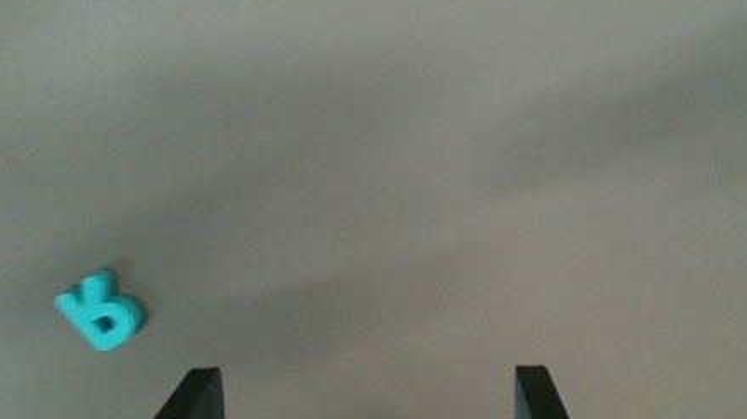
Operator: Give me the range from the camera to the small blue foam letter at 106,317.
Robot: 31 cm
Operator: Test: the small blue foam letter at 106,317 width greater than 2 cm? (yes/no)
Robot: yes
